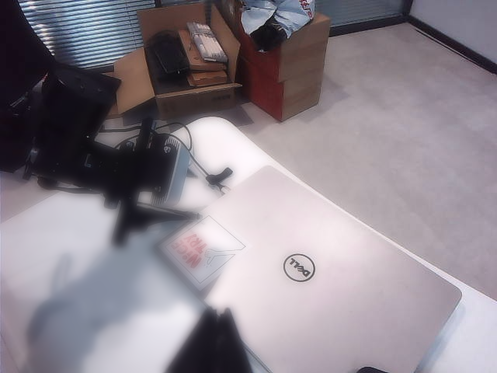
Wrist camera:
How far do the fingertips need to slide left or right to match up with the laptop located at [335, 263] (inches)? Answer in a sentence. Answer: The side-to-side move that centers the gripper on the laptop located at [335, 263] is 4.2 in right.
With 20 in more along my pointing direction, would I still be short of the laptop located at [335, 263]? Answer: no
